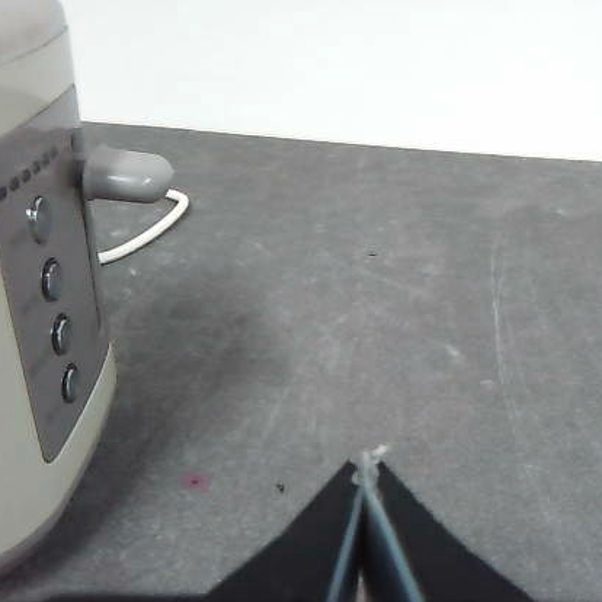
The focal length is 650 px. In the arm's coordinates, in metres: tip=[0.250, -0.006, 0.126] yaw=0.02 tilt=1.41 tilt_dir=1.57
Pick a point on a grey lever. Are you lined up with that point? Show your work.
Grey lever: at (124, 175)
Going straight down, the gripper lands: below the image
Error right in the image ~ -0.093 m
Error up in the image ~ 0.137 m
Image right, in the arm's axes = (cos(yaw), sin(yaw)) = (cos(0.02), sin(0.02)) = (1.000, 0.020)
Image up, in the arm's axes = (-sin(yaw), cos(yaw)) = (-0.020, 1.000)
Move = error right * image right + error up * image up = -0.093 * (1.000, 0.020) + 0.137 * (-0.020, 1.000) = (-0.096, 0.135) m
Goal = tip + move = (0.250, -0.006) + (-0.096, 0.135) = (0.154, 0.129) m
Distance to move = sqrt((-0.096)**2 + 0.135**2) = 0.166 m
Lined up (within 0.02 m)? 0.166 >= 0.02, so no
